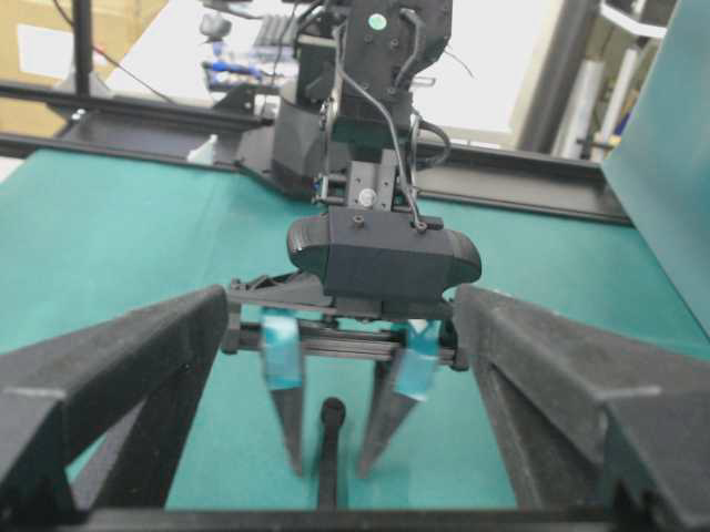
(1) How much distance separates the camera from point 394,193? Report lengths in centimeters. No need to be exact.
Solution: about 38 cm
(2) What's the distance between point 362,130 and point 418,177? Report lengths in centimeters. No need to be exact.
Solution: about 51 cm
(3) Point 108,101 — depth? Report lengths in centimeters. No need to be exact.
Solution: about 92 cm
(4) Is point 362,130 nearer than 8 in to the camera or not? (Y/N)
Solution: N
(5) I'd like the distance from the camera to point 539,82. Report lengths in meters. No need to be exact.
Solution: about 2.66 m
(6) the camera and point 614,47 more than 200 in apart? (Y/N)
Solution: N
